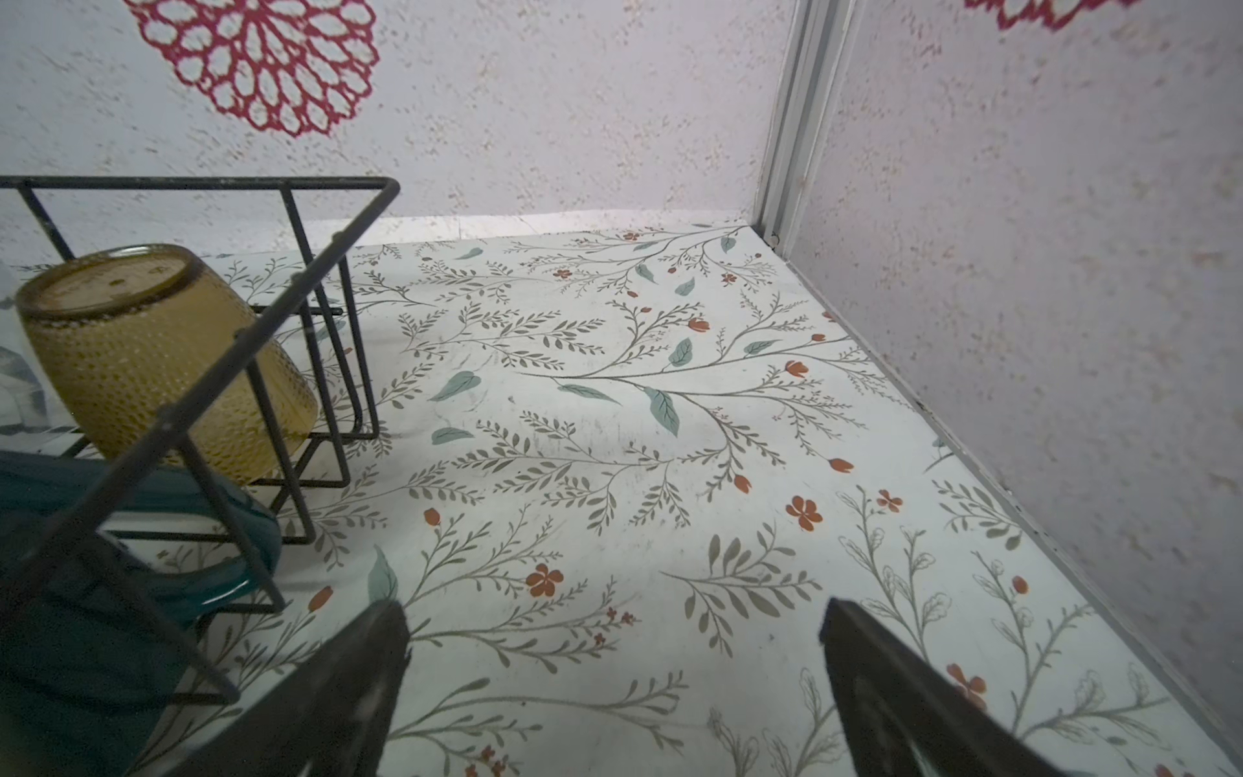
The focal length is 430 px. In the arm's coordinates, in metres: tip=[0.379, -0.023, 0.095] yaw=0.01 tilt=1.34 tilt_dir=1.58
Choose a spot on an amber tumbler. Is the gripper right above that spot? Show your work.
Amber tumbler: pixel (131, 316)
Where the gripper would land: (613, 737)
Offset right in the image ≈ -0.166 m
Offset up in the image ≈ 0.088 m
Image right, in the arm's axes = (cos(yaw), sin(yaw)) = (cos(0.01), sin(0.01)) = (1.000, 0.010)
Image up, in the arm's axes = (-sin(yaw), cos(yaw)) = (-0.010, 1.000)
Move = offset right × image right + offset up × image up = -0.166 × (1.000, 0.010) + 0.088 × (-0.010, 1.000) = (-0.167, 0.086) m
Goal = tip + move = (0.379, -0.023) + (-0.167, 0.086) = (0.212, 0.063) m
Length of the move = √((-0.167)² + 0.086²) = 0.188 m
Lined up (within 0.02 m)? 0.188 ≥ 0.02, so no
